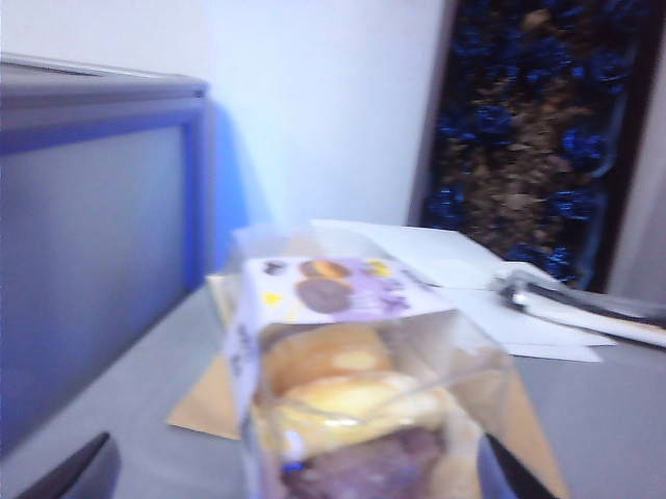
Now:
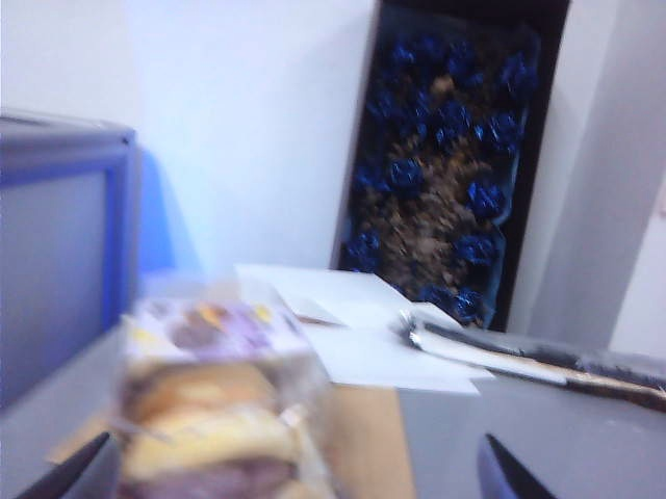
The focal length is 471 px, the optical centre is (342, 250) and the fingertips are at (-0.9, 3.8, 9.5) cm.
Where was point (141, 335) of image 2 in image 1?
[265, 296]
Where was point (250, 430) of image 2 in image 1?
[407, 401]
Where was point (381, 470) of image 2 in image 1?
[517, 444]
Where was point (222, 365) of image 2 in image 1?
[360, 329]
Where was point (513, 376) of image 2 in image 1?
[636, 344]
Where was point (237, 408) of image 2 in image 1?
[385, 376]
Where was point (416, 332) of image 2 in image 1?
[519, 292]
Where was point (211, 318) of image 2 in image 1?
[335, 275]
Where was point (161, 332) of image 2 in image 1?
[287, 292]
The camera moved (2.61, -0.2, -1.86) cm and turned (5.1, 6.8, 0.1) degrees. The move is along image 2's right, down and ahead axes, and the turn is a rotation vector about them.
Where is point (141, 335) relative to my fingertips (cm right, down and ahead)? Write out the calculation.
Same point in image 1: (265, 296)
Lens distortion: small
With the camera's turn undone = (265, 296) rotated by (-5.1, -6.8, -0.1) degrees = (205, 341)
Disparity in x = 205 - 141 = 64 px
Pixels from centre = 205 - 342 = -137 px
Depth = (focal length * move right - pixels from centre * move ahead) / disparity = (471 * 2.61 - (-137) * (-1.86)) / 64 = (1229.31 - 254.82) / 64 = 974.49 / 64 = 15.2 cm
Right of the camera = (x - centre x) * depth / focal length = (141 - 342) * 15.2 / 471 = -6.5 cm
Down from the camera = (y - centre y) * depth / focal length = (335 - 250) * 15.2 / 471 = 2.7 cm
Offset = (right, down, depth) - fingertips = (-6.5, 2.7, 15.2) - (-0.9, 3.8, 9.5) = (-5.6, -1.1, 5.7) cm
Between the fingers? no
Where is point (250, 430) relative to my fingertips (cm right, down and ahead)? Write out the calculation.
Same point in image 1: (407, 401)
Lens distortion: small
With the camera's turn undone = (407, 401) rotated by (-5.1, -6.8, -0.1) degrees = (352, 447)
Disparity in x = 352 - 250 = 102 px
Pixels from centre = 352 - 342 = 10 px
Depth = (focal length * move right - pixels from centre * move ahead) / disparity = (471 * 2.61 - 10 * (-1.86)) / 102 = (1229.31 - (-18.6)) / 102 = 1247.91 / 102 = 12.2 cm
Right of the camera = (x - centre x) * depth / focal length = (250 - 342) * 12.2 / 471 = -2.4 cm
Down from the camera = (y - centre y) * depth / focal length = (430 - 250) * 12.2 / 471 = 4.7 cm
Offset = (right, down, depth) - fingertips = (-2.4, 4.7, 12.2) - (-0.9, 3.8, 9.5) = (-1.5, 0.9, 2.7) cm
Between the fingers? no
